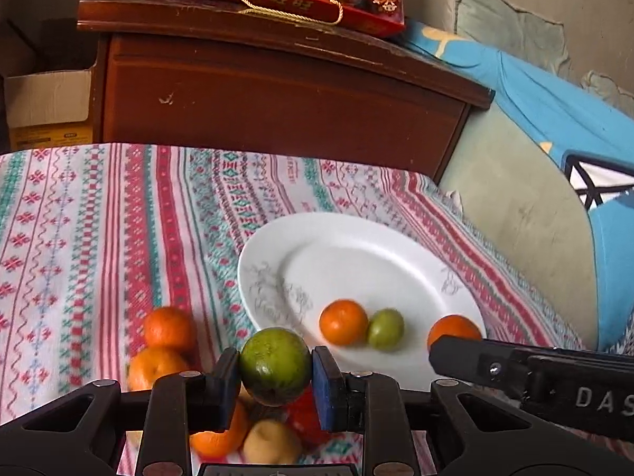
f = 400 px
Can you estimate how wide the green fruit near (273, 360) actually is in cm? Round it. 3
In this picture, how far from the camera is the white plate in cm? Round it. 32
